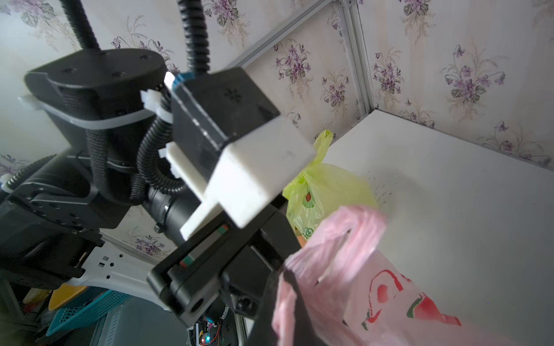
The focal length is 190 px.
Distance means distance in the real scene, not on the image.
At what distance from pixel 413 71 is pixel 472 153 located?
0.827 feet

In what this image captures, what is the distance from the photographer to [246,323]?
0.465 m

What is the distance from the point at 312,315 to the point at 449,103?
25.49 inches

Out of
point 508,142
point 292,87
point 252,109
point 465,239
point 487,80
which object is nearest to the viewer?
point 252,109

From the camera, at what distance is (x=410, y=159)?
21.28 inches

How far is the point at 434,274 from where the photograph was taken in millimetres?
364

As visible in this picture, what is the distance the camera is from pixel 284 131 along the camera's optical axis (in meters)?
0.067

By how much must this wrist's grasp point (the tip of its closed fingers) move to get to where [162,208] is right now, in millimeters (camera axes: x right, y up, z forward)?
(-88, 25, 50)

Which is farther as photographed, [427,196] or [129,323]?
[129,323]

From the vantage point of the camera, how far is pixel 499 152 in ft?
1.540

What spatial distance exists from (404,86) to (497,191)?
35.1cm

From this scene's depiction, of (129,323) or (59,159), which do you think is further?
(129,323)

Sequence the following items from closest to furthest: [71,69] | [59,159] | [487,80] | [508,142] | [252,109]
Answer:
[252,109]
[71,69]
[59,159]
[487,80]
[508,142]

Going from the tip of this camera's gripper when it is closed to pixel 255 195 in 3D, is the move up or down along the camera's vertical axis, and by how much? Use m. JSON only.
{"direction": "up", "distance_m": 0.044}

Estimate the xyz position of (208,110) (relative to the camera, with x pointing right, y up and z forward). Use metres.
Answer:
(-0.022, 0.018, 0.060)

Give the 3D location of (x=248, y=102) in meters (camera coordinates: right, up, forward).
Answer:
(-0.011, 0.022, 0.067)

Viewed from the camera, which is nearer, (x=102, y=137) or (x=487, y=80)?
(x=102, y=137)

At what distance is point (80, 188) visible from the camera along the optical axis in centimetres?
15.0

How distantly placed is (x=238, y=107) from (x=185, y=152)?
0.028 meters

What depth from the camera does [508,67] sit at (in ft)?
1.240

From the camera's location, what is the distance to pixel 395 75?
0.604 metres

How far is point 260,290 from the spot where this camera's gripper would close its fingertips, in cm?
1.3

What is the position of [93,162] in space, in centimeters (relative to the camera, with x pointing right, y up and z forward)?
(-11.8, 0.6, 12.3)

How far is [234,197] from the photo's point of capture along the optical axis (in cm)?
6.4

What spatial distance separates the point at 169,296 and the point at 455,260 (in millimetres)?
477

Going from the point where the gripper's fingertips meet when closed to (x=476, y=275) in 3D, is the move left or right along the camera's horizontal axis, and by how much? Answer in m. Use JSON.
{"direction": "right", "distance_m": 0.342}

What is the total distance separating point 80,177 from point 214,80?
159mm
